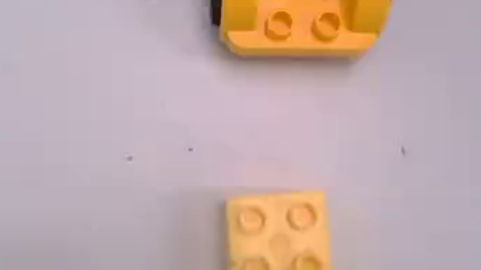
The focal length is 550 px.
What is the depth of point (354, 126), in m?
0.200
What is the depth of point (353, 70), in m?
0.203
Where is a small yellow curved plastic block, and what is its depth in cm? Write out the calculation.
Location: (280, 262)
Edges: (226, 268), (330, 260)
Apparent size = √((330 − 226)² + (268 − 260)²) = 104 px
True size ≈ 3.2 cm
Distance = focal length × true size ÷ apparent size = 550 × 3.2 ÷ 104 = 16.9 cm
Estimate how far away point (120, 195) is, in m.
0.191
